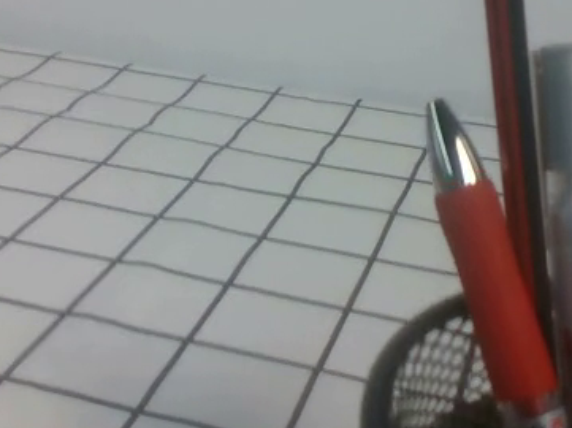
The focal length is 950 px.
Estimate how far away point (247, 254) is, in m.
0.402
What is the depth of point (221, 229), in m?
0.421
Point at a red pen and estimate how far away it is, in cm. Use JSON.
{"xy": [510, 338], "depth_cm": 17.0}
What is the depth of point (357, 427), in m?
0.302
